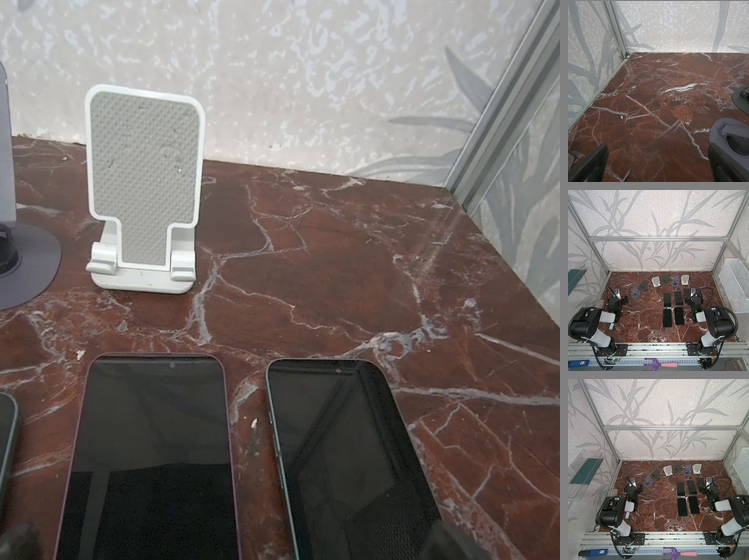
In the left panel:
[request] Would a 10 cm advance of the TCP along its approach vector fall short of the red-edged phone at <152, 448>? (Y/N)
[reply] N.
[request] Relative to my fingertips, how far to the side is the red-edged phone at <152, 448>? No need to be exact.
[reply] Left: 3 cm.
